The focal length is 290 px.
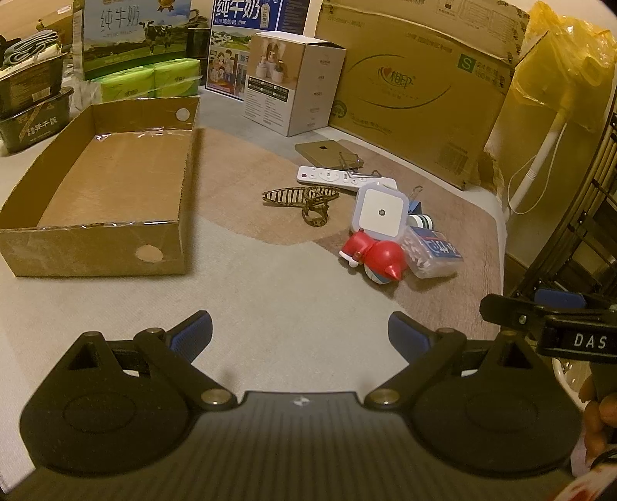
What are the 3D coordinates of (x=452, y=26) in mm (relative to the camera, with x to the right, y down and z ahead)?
(263, -382, 343)

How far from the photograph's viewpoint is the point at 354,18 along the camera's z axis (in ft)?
1.403

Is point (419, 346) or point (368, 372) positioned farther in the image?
point (368, 372)

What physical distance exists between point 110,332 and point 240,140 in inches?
14.87

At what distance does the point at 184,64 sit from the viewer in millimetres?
532

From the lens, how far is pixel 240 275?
270 millimetres

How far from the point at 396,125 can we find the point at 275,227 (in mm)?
358

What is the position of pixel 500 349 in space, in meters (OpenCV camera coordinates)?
(0.063, 0.033, 0.071)

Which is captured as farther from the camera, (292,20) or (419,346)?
(292,20)

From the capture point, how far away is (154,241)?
215mm

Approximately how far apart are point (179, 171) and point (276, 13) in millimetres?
400

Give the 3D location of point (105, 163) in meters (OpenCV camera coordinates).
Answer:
(-0.297, -0.122, 0.352)

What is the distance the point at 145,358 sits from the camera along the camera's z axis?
0.245 ft

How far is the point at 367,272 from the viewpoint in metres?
0.288

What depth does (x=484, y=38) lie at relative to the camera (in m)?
0.323

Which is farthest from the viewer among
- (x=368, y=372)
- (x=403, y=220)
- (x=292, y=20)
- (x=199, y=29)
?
(x=199, y=29)

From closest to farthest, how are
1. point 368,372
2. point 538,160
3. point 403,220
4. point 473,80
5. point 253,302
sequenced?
point 368,372 < point 253,302 < point 403,220 < point 473,80 < point 538,160

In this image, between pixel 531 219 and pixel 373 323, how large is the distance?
1017 mm

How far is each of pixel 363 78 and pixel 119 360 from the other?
58.6 cm

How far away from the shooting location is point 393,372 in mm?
226

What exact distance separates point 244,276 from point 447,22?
528mm

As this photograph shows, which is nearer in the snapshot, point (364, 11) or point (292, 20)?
point (364, 11)

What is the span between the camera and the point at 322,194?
388 mm
